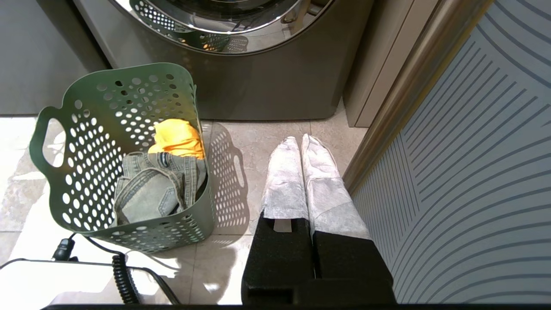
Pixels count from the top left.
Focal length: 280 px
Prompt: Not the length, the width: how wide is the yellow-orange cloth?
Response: 129 mm

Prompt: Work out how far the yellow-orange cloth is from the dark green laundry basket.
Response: 211 mm

